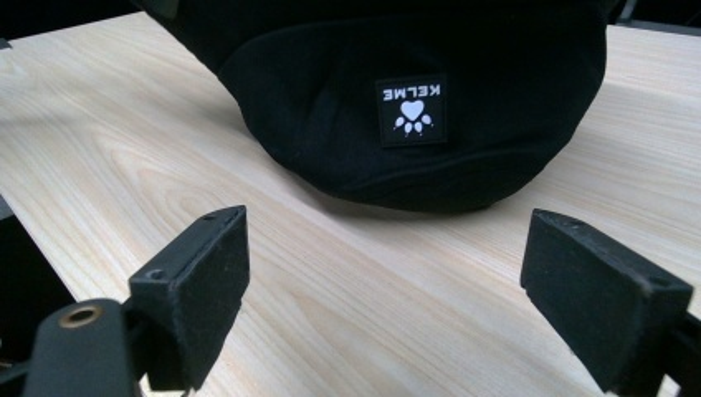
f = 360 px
Query: Say the depth of pixel (20,154). Roughly is fine. Say it as you would aloud.
Result: twenty-seven centimetres
Query: Estimate the distance that separates pixel (228,230) and pixel (559,161). Roughly is fine. Say it as you would aloud.
Result: twenty-three centimetres
Query: Tell me if pixel (559,161) is farther away than pixel (129,119).
Result: no
Query: What's the straight distance from pixel (129,119) over to pixel (144,78)? Roughly is fine. Say it as you would aloud.
Result: nine centimetres
Query: What is the distance between pixel (240,237) and pixel (20,154), measured point to point? Roughly is fine. Say it as you would aloud.
Result: twenty-nine centimetres
